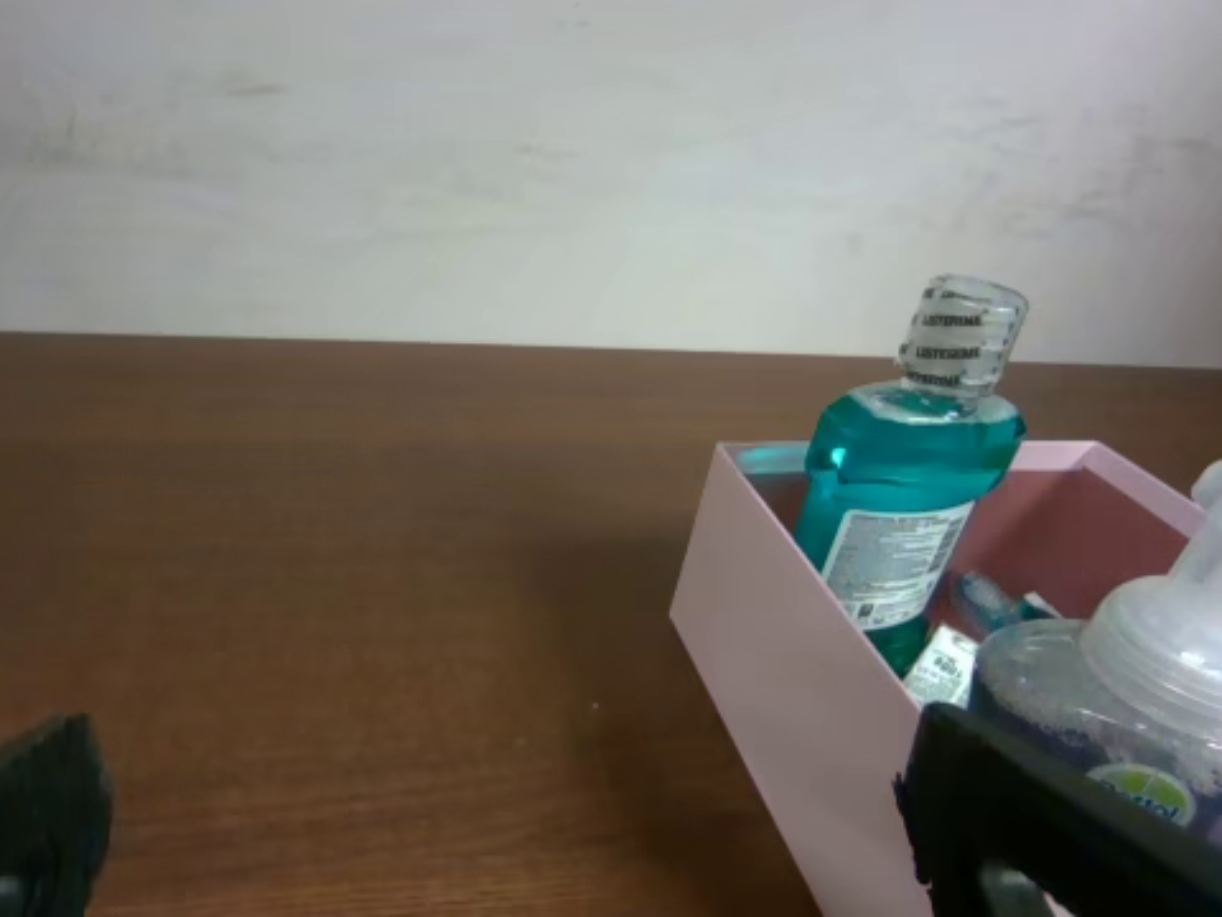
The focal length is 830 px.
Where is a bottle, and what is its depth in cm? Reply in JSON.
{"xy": [915, 441], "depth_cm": 27.8}
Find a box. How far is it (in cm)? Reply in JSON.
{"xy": [1080, 526], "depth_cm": 38.1}
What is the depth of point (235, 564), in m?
0.382
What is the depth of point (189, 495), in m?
0.427
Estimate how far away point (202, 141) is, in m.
0.529
